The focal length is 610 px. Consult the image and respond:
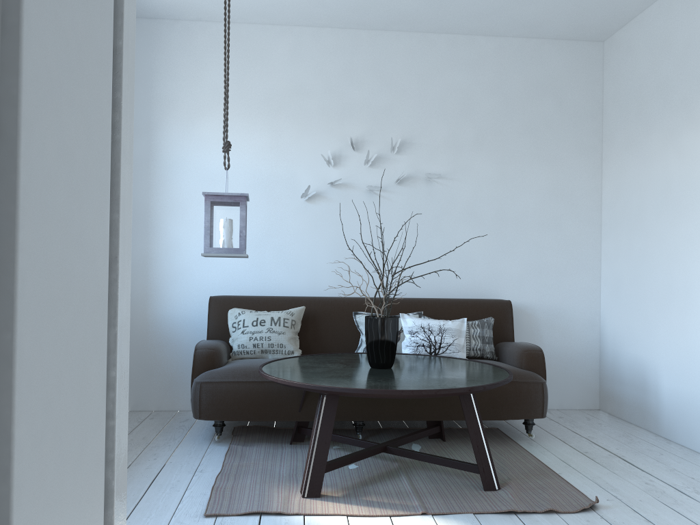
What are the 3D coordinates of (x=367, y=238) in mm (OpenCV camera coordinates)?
(129, -256, 4471)

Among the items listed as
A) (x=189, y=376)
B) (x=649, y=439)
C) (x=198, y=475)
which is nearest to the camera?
(x=198, y=475)

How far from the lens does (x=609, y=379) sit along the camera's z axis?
4479 millimetres

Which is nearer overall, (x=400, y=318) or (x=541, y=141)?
(x=400, y=318)

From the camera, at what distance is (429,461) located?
2.98 metres

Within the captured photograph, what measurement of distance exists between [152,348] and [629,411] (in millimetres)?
3382

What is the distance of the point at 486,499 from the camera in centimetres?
266

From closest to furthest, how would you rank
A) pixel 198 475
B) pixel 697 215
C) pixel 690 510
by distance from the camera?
pixel 690 510 → pixel 198 475 → pixel 697 215

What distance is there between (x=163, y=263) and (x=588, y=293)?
125 inches

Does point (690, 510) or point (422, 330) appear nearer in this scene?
point (690, 510)

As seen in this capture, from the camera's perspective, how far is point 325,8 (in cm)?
415

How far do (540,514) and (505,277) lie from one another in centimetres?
230

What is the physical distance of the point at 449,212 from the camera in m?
4.53

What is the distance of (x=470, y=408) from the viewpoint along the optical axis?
9.35 ft

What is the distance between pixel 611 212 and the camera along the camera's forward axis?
14.7ft

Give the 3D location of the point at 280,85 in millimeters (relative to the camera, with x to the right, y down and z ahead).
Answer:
(-507, -1377, 4427)

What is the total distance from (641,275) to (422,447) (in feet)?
6.35

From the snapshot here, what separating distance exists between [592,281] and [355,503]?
9.45 feet

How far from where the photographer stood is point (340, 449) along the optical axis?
341 cm

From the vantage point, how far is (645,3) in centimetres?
399

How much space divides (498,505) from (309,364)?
1.20 m

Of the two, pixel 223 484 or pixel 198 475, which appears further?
pixel 198 475

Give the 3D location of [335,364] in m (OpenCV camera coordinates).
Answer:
(-0.08, 0.49, 3.30)
